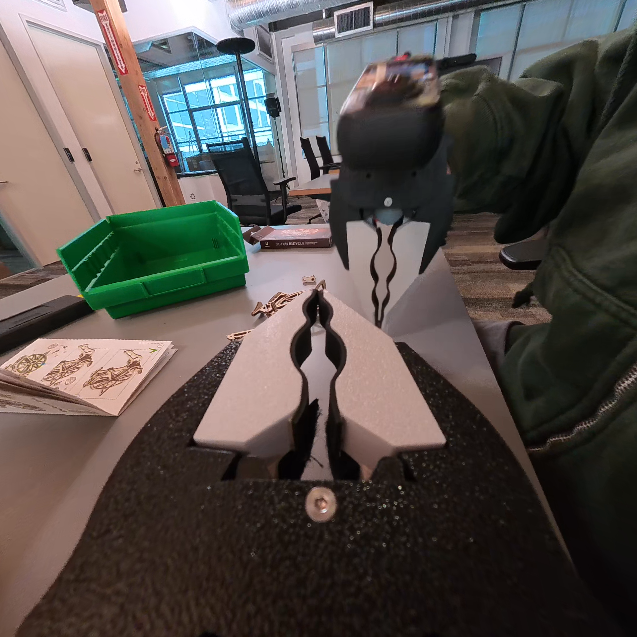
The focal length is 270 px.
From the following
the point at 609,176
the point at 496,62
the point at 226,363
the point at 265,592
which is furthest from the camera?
the point at 496,62

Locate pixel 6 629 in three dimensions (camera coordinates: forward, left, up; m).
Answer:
(0.120, 0.140, -0.140)

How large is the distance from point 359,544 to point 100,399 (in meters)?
0.27

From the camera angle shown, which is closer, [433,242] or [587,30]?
[433,242]

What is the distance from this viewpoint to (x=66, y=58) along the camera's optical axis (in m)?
3.33

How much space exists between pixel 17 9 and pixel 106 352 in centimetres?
516.4

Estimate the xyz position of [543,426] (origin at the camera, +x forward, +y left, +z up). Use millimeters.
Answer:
(171, -145, -69)

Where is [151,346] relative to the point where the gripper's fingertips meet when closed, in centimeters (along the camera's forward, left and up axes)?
(13.1, 17.7, -4.5)

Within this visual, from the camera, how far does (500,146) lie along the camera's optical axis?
0.821 feet

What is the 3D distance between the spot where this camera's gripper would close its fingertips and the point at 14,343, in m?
0.41

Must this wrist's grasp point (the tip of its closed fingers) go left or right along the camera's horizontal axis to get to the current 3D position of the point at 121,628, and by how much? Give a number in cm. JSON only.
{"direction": "left", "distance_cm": 2.7}

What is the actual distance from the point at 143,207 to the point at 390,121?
5572 millimetres

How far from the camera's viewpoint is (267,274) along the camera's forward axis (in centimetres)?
46.1

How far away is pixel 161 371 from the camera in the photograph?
26.5 centimetres

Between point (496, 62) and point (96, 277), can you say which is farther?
point (496, 62)

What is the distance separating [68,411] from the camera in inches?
8.53

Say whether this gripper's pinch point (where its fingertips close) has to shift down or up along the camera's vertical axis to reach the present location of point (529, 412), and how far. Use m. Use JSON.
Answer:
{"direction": "down", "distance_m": 0.081}

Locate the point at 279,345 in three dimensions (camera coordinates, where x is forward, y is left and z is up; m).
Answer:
(0.094, 0.014, -0.009)

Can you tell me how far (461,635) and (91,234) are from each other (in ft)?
1.81

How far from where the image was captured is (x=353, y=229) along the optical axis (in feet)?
0.70

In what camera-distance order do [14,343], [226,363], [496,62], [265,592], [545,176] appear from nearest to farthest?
[265,592] → [226,363] → [545,176] → [14,343] → [496,62]

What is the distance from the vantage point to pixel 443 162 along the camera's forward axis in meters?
0.18

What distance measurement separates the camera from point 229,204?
2365mm

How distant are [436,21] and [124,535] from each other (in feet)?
24.50

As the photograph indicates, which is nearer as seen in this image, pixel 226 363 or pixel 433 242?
pixel 226 363

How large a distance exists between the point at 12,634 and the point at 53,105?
5079 mm

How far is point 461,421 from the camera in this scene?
0.227 ft
